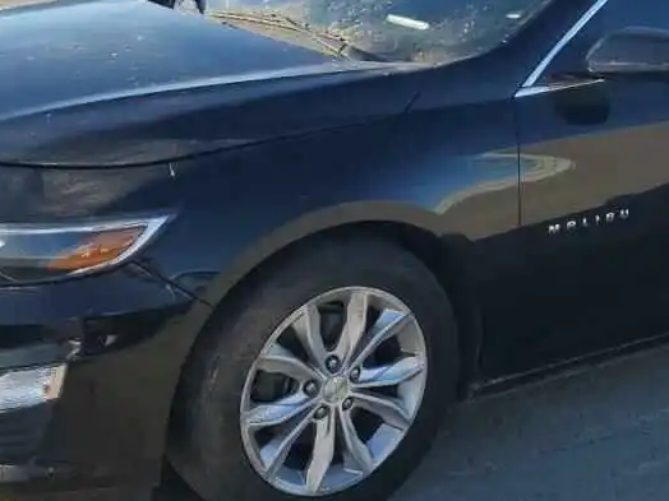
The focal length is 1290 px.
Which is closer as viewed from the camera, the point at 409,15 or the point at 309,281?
the point at 309,281

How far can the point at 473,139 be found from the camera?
3.44 meters

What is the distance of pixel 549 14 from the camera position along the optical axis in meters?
3.66

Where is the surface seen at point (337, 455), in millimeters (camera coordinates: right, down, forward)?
(11, 541, 3426)

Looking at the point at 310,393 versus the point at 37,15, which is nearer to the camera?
the point at 310,393

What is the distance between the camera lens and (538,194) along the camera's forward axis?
356cm

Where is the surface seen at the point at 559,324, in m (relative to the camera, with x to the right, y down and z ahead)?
(0.66, 0.22, 3.73)

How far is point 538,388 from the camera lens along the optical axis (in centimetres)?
431

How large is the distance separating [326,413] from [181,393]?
40 cm

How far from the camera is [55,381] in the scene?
9.80 feet

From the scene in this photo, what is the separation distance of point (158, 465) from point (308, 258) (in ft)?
2.01

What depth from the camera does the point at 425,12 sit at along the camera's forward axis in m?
3.87

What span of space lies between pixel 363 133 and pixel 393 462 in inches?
35.3

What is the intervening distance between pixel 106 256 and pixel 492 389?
4.20 ft

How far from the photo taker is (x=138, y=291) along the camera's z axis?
3.00 m

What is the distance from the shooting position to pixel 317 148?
3.21 metres

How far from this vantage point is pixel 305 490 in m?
3.35

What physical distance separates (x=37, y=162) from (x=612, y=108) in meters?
1.63

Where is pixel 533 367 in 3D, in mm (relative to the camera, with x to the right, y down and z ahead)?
(583, 345, 3752)

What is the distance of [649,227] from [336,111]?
1.12 metres

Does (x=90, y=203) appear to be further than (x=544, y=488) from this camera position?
No
